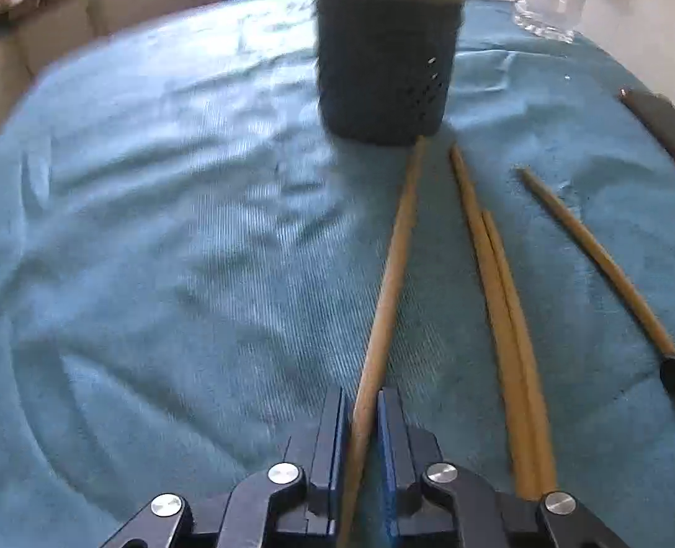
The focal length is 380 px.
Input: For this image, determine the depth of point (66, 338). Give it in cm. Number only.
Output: 14.3
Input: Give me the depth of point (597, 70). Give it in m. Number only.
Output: 0.286
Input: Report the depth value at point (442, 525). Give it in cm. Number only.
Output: 6.3
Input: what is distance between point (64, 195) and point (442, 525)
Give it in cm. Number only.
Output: 26.1
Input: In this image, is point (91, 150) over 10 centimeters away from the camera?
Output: Yes
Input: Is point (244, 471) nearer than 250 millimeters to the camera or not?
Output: Yes
